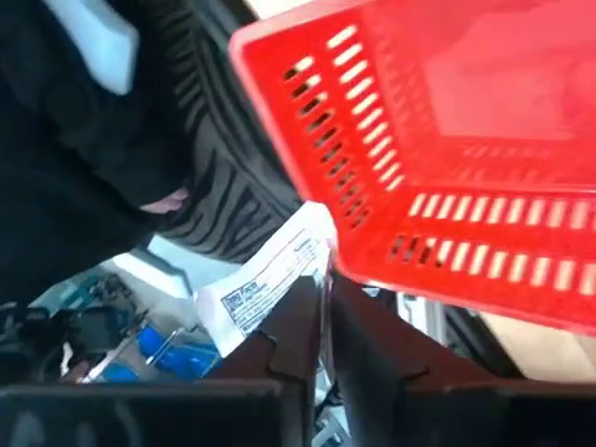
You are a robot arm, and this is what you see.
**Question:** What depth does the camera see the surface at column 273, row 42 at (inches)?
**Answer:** 4.9 inches

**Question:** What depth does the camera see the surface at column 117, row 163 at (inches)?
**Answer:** 18.5 inches

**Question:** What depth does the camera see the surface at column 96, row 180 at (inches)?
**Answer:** 19.1 inches

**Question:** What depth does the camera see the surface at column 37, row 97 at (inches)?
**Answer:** 16.0 inches

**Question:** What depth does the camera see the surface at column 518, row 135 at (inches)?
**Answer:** 6.0 inches

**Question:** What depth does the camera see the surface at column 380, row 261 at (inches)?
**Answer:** 6.7 inches

